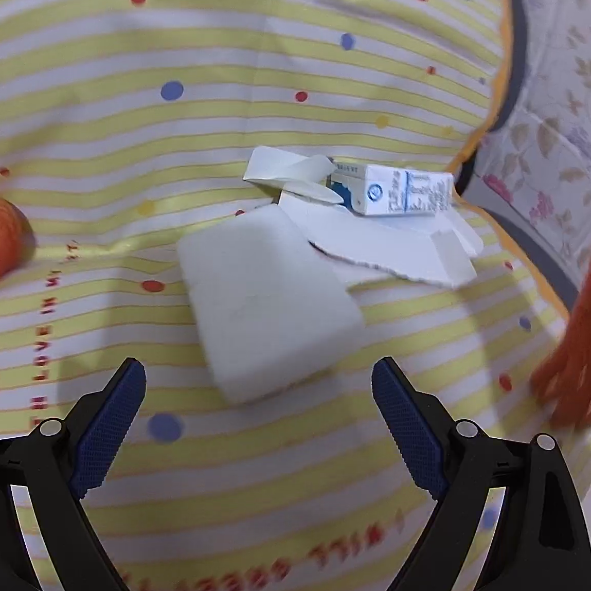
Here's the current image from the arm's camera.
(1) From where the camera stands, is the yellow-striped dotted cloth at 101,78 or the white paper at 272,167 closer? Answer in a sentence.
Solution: The yellow-striped dotted cloth is nearer the lens.
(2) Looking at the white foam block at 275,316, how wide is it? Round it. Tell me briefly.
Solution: Approximately 0.07 m.
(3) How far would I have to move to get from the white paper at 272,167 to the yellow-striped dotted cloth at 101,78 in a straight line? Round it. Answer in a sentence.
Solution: That's roughly 0.15 m.
